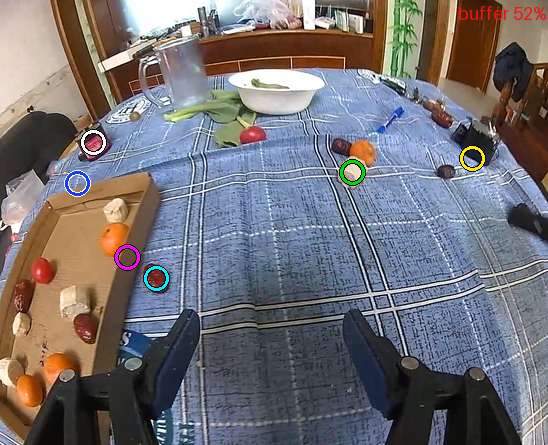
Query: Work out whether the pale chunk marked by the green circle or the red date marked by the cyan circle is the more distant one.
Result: pale chunk
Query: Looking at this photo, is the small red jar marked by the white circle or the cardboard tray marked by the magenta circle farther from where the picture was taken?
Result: small red jar
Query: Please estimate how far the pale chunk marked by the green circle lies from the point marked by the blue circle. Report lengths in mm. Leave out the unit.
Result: 413
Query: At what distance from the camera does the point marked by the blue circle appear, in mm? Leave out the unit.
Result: 319
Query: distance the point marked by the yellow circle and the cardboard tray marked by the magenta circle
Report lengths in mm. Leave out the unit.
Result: 471
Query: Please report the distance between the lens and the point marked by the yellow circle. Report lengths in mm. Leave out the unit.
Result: 292
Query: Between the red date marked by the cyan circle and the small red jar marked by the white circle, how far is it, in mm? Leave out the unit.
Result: 339
